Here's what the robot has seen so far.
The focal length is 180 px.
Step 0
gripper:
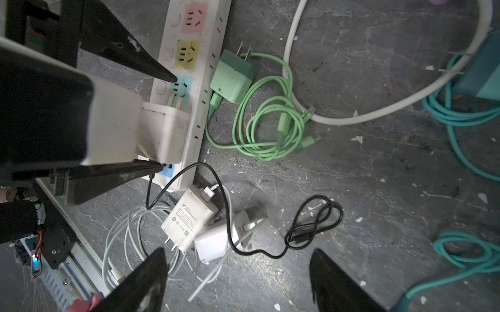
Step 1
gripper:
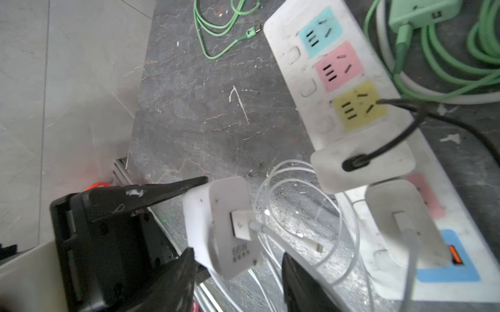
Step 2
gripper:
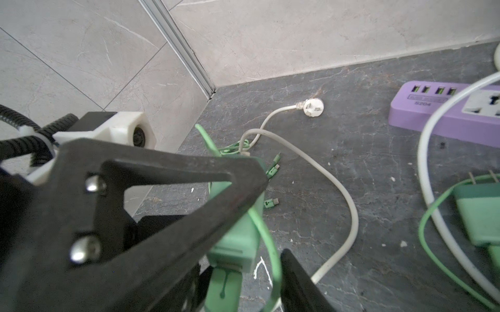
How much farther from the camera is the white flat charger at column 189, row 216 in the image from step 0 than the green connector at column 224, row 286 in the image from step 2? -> 0.137 m
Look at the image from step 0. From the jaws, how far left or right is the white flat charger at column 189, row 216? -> left: 0.059 m
